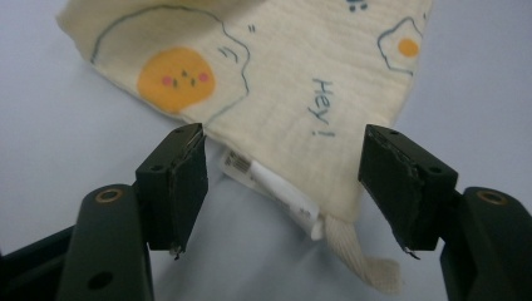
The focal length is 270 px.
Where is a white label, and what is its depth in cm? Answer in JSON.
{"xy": [276, 188], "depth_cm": 9.9}
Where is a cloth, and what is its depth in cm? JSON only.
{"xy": [289, 80], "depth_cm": 12.4}
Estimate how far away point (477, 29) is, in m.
0.153
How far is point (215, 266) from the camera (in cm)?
10.9
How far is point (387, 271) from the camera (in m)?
0.108
